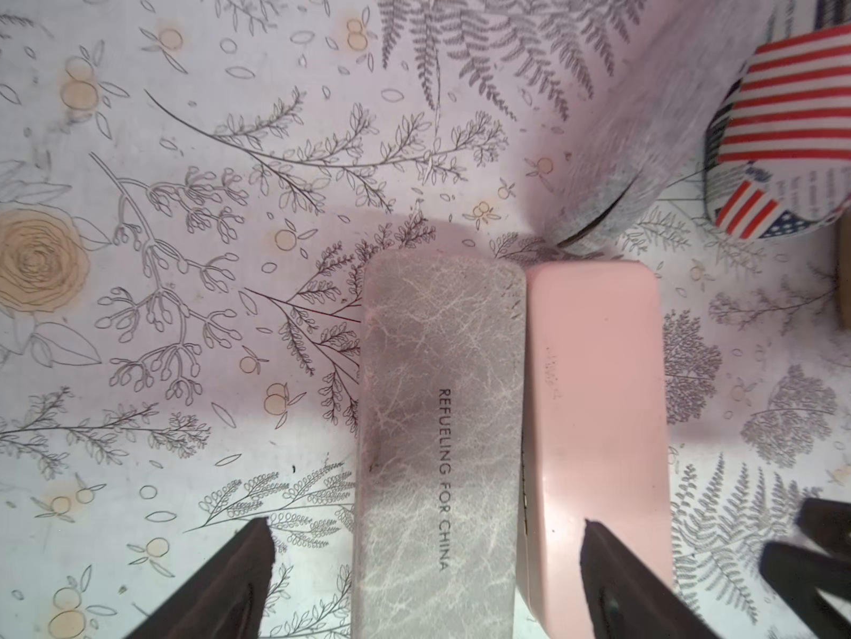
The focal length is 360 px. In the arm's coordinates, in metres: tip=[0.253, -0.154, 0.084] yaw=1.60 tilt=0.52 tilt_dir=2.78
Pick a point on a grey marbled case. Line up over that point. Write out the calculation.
Grey marbled case: pixel (440, 414)
Going straight down, the gripper lands at: (411, 469)
Gap right in the picture ≈ 0.012 m
Gap up in the picture ≈ 0.020 m
Picture right, in the arm's axes = (cos(yaw), sin(yaw)) = (cos(1.60), sin(1.60)) = (-0.029, 1.000)
Picture up, in the arm's axes = (-sin(yaw), cos(yaw)) = (-1.000, -0.029)
Move = gap right × picture right + gap up × picture up = 0.012 × (-0.029, 1.000) + 0.020 × (-1.000, -0.029) = (-0.020, 0.011) m
Target = tip + move = (0.253, -0.154) + (-0.020, 0.011) = (0.233, -0.143) m
Distance to move = √((-0.020)² + 0.011²) = 0.023 m
Lined up before the move (within 0.02 m)? 0.023 ≥ 0.02, so no
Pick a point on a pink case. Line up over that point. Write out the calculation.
Pink case: pixel (595, 387)
Going straight down, the gripper lands at: (411, 469)
Gap right in the picture ≈ 0.083 m
Gap up in the picture ≈ 0.027 m
Picture right, in the arm's axes = (cos(yaw), sin(yaw)) = (cos(1.60), sin(1.60)) = (-0.029, 1.000)
Picture up, in the arm's axes = (-sin(yaw), cos(yaw)) = (-1.000, -0.029)
Move = gap right × picture right + gap up × picture up = 0.083 × (-0.029, 1.000) + 0.027 × (-1.000, -0.029) = (-0.029, 0.082) m
Target = tip + move = (0.253, -0.154) + (-0.029, 0.082) = (0.224, -0.072) m
Distance to move = √((-0.029)² + 0.082²) = 0.087 m
Lined up before the move (within 0.02 m)? 0.087 ≥ 0.02, so no
